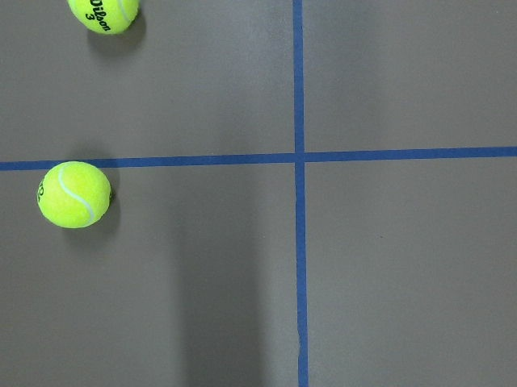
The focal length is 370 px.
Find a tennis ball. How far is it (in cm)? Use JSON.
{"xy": [74, 189], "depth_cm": 35.1}
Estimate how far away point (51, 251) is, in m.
0.42
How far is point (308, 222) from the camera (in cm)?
38.9
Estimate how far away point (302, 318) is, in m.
0.39
